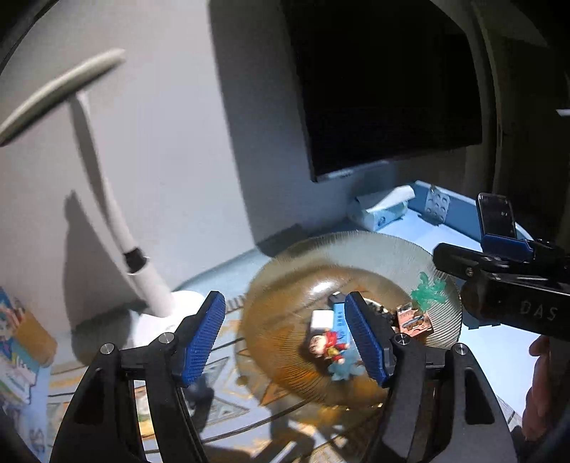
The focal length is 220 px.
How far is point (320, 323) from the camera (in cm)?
25.7
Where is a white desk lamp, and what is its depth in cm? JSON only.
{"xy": [143, 271], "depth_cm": 27.4}
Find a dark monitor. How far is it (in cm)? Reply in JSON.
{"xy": [385, 78], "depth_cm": 28.9}
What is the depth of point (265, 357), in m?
0.207
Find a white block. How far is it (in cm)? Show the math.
Pixel: (321, 317)
Edge pixels: (310, 321), (333, 321)
Apparent size = 333 - 310 = 23 px
Real size: about 2.9 cm
Depth = focal length * real size / apparent size = 220 * 2.9 / 23 = 27.7 cm
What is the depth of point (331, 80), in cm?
25.8
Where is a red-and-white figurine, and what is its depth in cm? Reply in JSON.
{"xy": [326, 344], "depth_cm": 21.9}
